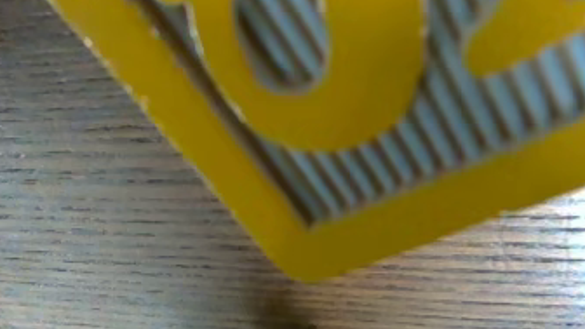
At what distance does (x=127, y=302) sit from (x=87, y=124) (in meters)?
0.035

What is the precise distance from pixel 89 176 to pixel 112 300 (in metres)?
0.027

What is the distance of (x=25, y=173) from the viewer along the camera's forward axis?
8.1 centimetres

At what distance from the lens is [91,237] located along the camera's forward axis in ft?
0.283

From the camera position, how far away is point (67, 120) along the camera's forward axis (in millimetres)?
74

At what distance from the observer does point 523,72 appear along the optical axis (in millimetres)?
31

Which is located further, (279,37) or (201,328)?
(201,328)

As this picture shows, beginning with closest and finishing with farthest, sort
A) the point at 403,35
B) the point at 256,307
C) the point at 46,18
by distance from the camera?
the point at 403,35
the point at 46,18
the point at 256,307

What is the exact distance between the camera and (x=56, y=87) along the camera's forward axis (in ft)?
0.236

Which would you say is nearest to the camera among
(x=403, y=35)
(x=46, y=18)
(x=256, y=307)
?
(x=403, y=35)

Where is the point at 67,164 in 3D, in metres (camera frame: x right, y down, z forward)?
(-0.032, 0.000, 0.079)

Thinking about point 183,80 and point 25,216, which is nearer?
point 183,80

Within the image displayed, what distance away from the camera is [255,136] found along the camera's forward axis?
35 mm

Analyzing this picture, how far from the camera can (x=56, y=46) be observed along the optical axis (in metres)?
0.068

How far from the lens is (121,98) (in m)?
0.071

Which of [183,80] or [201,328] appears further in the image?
[201,328]

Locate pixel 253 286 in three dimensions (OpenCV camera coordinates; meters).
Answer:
(-0.006, 0.019, 0.087)

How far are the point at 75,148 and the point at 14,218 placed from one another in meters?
0.020

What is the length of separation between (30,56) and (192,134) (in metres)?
0.045

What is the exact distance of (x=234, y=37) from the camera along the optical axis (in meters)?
0.032

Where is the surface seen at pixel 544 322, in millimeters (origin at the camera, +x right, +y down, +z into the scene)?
(36, 23, 83)

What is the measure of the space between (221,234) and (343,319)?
0.024 m
